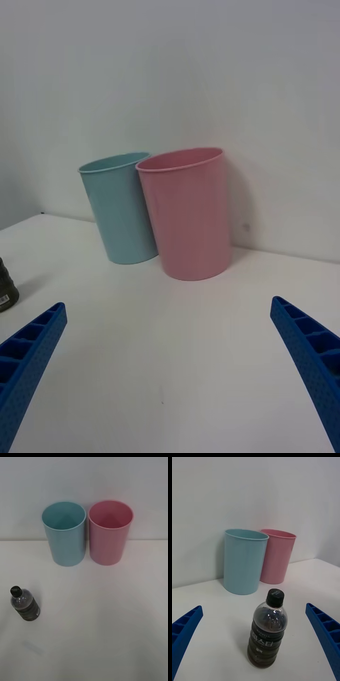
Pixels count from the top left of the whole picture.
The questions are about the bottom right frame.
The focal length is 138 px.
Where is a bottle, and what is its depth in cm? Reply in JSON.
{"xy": [267, 630], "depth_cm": 25.0}
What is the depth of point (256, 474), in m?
0.52
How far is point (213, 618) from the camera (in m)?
0.41
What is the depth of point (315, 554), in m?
1.03
